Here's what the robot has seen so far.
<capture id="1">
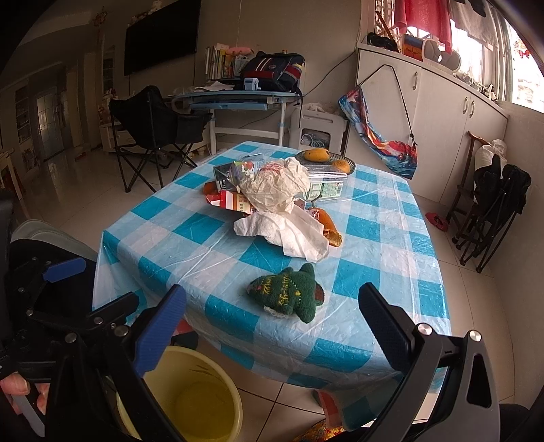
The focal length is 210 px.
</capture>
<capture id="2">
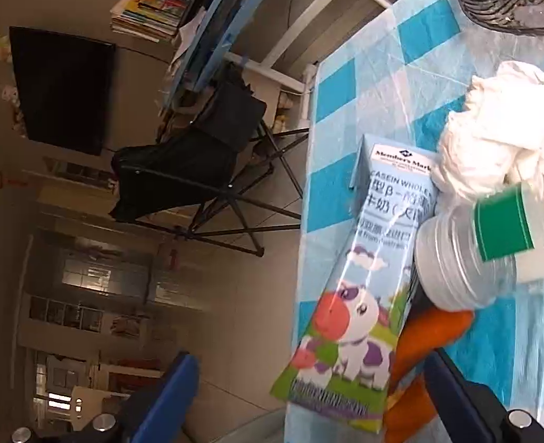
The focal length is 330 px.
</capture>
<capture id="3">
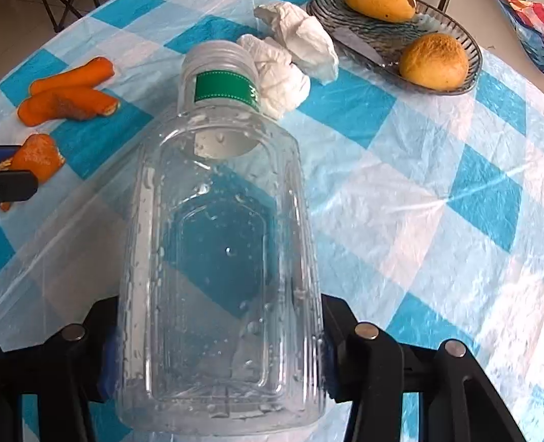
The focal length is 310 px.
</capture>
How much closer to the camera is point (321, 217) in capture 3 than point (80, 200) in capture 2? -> 332.9 cm
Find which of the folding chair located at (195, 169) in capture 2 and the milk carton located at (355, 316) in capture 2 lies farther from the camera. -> The folding chair
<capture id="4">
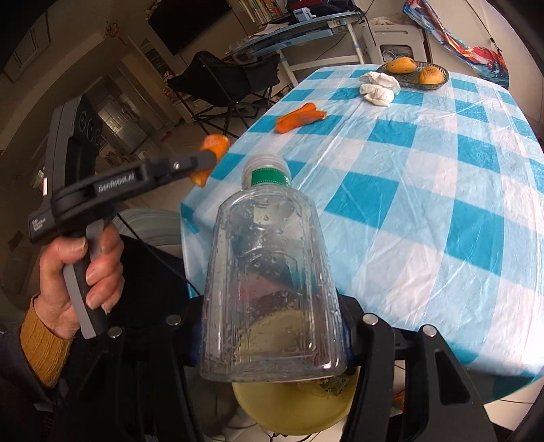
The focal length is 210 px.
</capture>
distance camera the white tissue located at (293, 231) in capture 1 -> ~24.7 cm
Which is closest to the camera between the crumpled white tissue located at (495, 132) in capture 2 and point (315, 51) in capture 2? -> The crumpled white tissue located at (495, 132) in capture 2
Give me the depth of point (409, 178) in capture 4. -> ~15.7 cm
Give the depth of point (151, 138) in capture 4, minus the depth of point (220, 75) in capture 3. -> 354.3 cm
